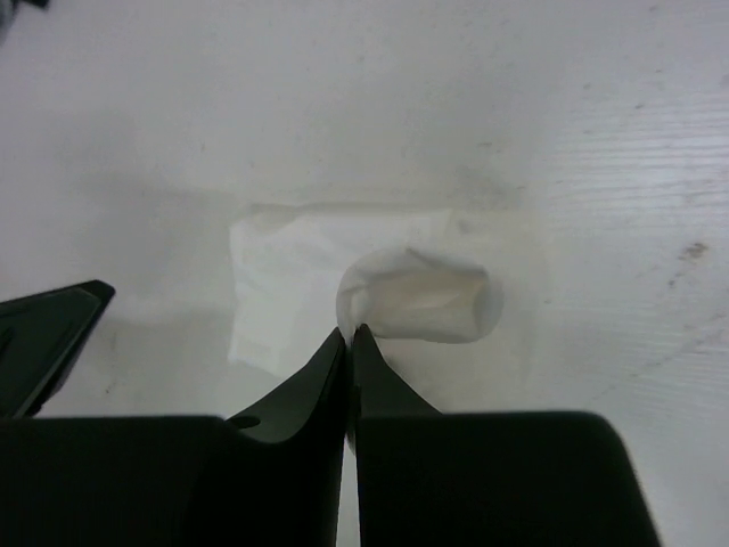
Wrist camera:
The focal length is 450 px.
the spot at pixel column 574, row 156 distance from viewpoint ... 23.3 centimetres
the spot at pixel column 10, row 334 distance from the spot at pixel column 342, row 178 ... 19.8 centimetres
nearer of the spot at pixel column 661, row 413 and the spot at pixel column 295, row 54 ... the spot at pixel column 661, row 413
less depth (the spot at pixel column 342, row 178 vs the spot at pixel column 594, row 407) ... the spot at pixel column 594, row 407
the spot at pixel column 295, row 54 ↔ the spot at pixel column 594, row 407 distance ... 29.1 centimetres
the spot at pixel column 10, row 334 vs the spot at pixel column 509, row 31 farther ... the spot at pixel column 509, row 31
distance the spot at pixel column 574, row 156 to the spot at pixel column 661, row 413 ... 13.6 centimetres
